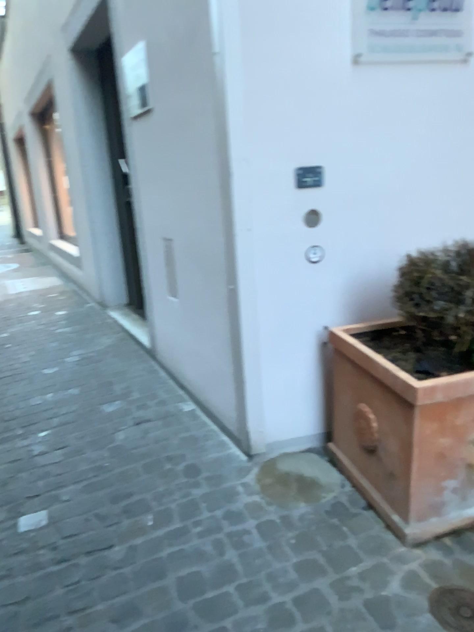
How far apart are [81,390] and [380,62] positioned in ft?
7.24

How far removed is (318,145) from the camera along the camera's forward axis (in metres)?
1.93

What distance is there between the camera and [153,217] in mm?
2840

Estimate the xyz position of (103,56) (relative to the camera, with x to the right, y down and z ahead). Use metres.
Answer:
(-1.00, -1.90, 3.93)

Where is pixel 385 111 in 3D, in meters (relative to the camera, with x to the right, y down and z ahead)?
(0.57, -0.75, 1.98)

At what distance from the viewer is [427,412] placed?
1560 mm

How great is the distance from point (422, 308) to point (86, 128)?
3.38 metres

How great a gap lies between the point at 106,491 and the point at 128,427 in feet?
1.63

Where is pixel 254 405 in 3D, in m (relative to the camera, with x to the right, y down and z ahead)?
(0.07, 0.38, 2.09)

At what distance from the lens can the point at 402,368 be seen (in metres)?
1.66

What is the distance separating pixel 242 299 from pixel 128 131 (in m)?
1.33

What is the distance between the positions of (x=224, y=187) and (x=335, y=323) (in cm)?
69

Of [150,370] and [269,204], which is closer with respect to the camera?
[269,204]

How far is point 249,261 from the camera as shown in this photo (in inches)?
76.9

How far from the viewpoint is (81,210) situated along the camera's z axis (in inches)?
175

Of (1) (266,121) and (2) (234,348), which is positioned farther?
(2) (234,348)

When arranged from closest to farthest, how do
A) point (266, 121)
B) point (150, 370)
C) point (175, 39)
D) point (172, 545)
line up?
point (172, 545) < point (266, 121) < point (175, 39) < point (150, 370)

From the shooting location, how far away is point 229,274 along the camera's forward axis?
207cm

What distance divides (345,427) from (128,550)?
0.90 metres

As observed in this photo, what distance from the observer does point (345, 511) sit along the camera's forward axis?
181 centimetres

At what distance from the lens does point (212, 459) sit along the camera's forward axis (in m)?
2.18

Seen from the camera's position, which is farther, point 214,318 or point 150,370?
point 150,370

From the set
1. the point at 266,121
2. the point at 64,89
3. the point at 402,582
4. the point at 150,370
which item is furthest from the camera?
the point at 64,89
